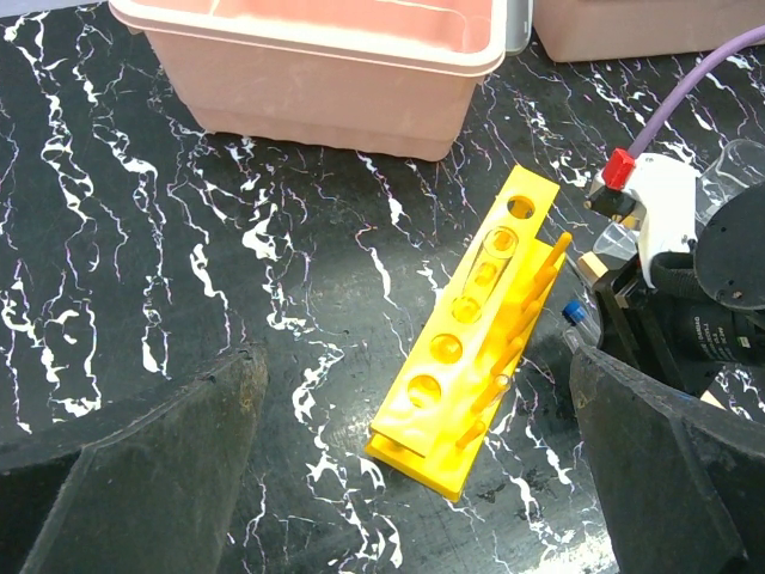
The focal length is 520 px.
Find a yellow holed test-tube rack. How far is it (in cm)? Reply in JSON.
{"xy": [432, 421], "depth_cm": 31.4}
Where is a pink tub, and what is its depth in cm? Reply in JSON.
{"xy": [350, 74], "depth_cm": 39.3}
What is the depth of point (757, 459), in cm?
6.9
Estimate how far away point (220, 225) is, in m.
0.46
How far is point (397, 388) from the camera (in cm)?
32.1
